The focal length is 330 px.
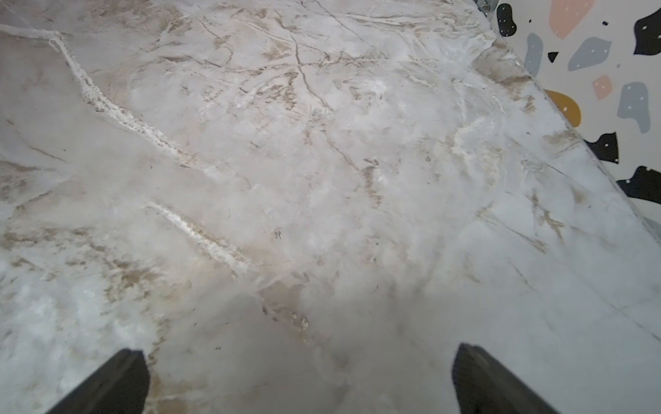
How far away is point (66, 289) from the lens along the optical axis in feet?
0.492

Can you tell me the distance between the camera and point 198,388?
0.139m

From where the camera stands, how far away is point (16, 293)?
146 mm

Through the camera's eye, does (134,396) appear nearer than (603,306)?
Yes

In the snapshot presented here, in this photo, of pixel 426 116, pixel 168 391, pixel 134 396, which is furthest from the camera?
pixel 426 116

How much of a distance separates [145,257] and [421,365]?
0.462 feet

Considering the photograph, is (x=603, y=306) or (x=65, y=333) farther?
(x=603, y=306)

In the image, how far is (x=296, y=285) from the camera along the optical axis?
168mm

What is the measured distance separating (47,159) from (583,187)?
0.342 metres

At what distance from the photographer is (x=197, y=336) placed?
0.490ft

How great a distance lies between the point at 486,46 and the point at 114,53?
33.6cm

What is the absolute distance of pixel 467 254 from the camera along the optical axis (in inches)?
7.58

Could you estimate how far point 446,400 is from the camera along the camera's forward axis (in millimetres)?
153

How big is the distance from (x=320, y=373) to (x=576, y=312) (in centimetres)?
13.4

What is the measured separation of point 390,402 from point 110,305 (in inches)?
5.17

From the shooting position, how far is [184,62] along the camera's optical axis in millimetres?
250

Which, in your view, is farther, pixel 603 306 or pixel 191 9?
pixel 191 9

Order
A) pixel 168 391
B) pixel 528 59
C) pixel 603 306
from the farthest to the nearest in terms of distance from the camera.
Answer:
pixel 528 59 > pixel 603 306 > pixel 168 391

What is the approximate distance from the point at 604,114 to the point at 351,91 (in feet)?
0.773

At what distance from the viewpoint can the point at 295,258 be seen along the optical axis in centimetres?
17.5

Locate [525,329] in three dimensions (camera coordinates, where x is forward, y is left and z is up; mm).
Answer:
(175, -93, -54)

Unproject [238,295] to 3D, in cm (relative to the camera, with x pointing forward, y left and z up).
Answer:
(16.1, 4.5, -3.9)

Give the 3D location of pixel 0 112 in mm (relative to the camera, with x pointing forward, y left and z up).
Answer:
(199, 223, 59)
